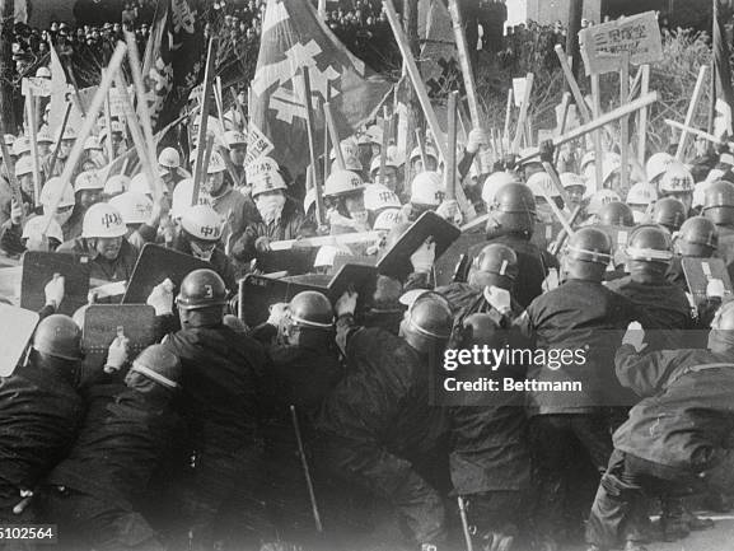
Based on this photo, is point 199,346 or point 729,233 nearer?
point 199,346

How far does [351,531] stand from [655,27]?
5.12 meters

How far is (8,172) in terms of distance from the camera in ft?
32.9

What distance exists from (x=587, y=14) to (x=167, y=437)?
510cm

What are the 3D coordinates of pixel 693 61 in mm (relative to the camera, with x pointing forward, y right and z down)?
(11272, 3126, -2043)

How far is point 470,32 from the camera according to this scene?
1002 centimetres

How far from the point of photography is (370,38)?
10.4 metres

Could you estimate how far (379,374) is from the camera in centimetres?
666

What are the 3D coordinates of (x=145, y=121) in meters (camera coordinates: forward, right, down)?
(9.24, -1.74, -1.21)

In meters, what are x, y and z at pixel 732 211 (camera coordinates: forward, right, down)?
(9.08, 2.81, -0.49)

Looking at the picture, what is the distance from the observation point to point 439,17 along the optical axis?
1052cm

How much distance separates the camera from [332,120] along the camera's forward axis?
1030 centimetres

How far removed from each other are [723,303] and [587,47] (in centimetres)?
331

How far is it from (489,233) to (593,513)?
2065 millimetres

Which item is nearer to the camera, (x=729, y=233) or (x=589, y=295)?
(x=589, y=295)

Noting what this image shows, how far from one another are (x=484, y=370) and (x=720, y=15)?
442cm

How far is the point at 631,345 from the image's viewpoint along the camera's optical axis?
7113 mm

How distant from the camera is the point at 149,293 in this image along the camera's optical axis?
286 inches

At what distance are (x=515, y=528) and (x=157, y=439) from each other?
7.12ft

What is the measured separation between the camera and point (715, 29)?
31.1ft

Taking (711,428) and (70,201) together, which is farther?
(70,201)
